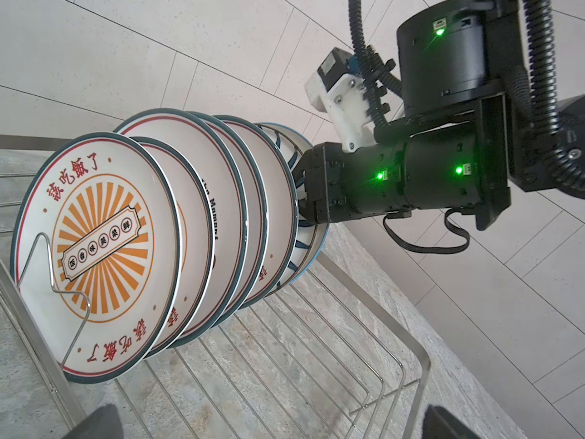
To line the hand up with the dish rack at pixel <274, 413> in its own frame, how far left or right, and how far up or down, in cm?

0.8 centimetres right and 22.3 centimetres down

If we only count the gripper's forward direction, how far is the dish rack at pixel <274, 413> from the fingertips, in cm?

17.0 centimetres

